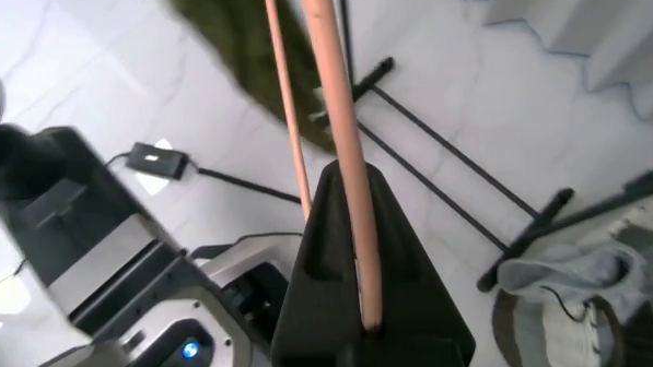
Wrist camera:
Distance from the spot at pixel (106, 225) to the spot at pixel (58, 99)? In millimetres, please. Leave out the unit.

1324

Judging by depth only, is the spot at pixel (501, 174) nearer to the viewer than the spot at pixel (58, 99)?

Yes.

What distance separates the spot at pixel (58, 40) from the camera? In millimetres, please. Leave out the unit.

1523

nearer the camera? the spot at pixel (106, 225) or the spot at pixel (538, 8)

spot at pixel (106, 225)

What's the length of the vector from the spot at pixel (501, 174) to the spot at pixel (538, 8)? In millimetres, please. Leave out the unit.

597

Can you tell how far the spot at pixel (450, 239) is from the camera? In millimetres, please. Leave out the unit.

1091

